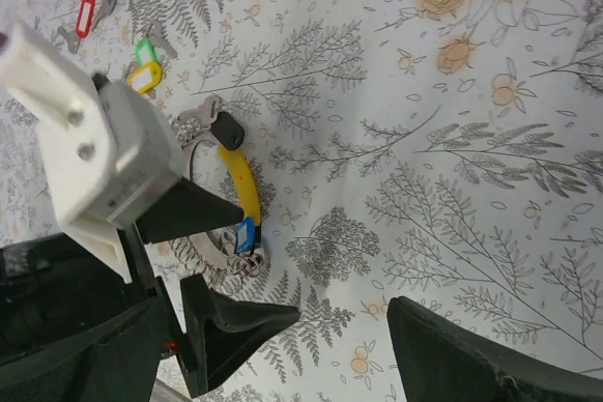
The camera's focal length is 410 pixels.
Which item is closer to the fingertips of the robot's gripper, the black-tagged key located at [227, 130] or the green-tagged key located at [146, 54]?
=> the black-tagged key
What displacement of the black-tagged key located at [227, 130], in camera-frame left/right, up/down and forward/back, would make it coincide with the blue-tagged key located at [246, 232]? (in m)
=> 0.016 meters right / 0.085 meters down / 0.009 meters back
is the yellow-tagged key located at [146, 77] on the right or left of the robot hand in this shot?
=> left
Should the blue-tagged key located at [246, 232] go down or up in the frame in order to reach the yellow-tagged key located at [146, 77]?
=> up
